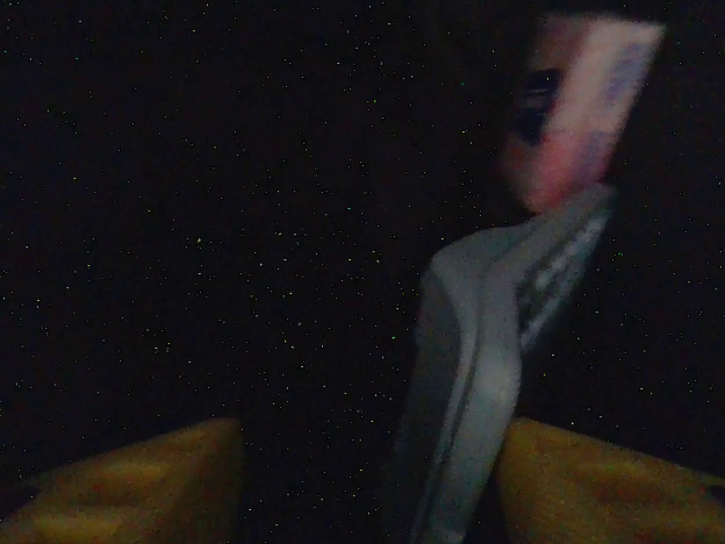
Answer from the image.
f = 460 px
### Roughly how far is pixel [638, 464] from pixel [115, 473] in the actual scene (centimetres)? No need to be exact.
8

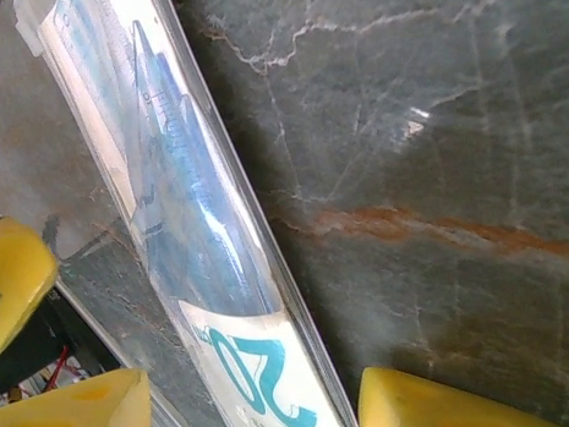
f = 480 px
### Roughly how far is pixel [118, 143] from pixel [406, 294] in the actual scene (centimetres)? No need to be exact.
9

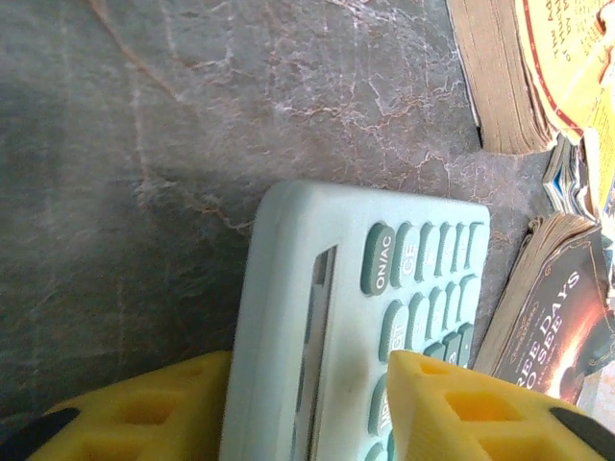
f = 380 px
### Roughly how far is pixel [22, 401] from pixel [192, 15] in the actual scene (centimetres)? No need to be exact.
8

